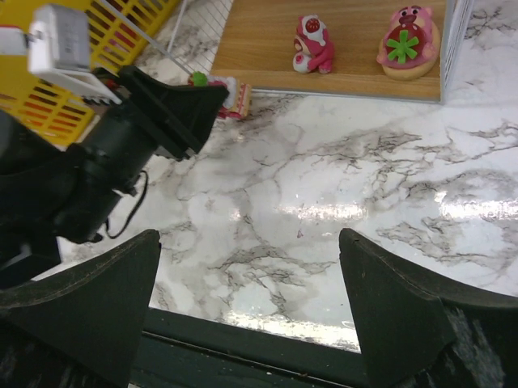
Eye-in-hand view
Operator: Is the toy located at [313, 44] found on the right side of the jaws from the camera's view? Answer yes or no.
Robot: yes
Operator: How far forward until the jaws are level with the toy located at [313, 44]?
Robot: The toy located at [313, 44]: 237 millimeters.
